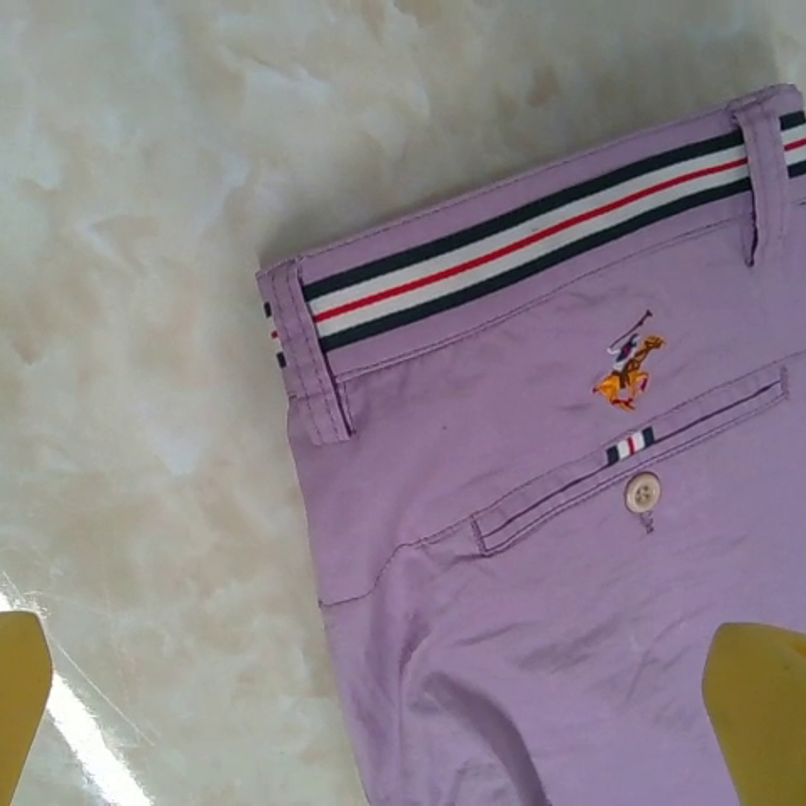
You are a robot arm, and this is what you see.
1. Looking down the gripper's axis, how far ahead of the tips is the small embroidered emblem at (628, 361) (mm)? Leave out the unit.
139
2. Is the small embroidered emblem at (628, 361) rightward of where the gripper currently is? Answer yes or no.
Yes
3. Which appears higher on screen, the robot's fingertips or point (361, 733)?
The robot's fingertips
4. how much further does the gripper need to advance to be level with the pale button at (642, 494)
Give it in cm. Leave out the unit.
13.3
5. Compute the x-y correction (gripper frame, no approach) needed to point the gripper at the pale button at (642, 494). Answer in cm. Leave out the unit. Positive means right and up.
(9.6, -6.1)
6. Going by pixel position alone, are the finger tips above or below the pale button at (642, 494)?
Below
